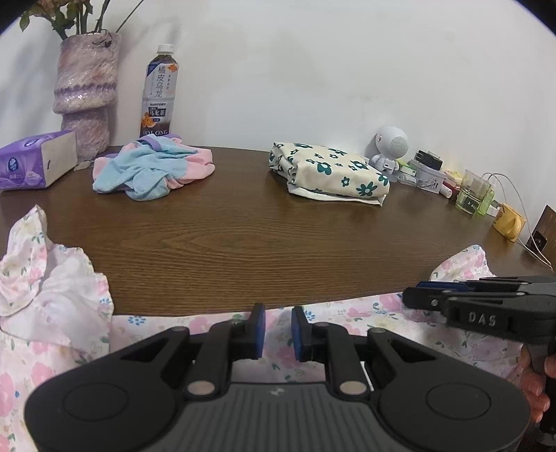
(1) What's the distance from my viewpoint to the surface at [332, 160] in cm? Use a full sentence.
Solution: The z-distance from the camera to the surface at [332, 160] is 36.3 centimeters.
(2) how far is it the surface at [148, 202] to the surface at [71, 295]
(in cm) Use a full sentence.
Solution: From the surface at [148, 202] to the surface at [71, 295] it is 17.0 centimeters.
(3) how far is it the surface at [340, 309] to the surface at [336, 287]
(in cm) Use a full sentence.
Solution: The actual distance between the surface at [340, 309] and the surface at [336, 287] is close to 3.8 centimeters.
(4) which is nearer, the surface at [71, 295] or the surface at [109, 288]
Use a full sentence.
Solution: Of the surface at [71, 295] and the surface at [109, 288], the camera is closer to the surface at [71, 295].
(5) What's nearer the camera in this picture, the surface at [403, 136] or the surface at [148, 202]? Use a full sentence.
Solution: The surface at [403, 136] and the surface at [148, 202] differ in depth, and the closer of them is the surface at [148, 202].
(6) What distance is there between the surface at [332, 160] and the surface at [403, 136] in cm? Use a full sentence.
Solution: The actual distance between the surface at [332, 160] and the surface at [403, 136] is close to 29.8 centimeters.
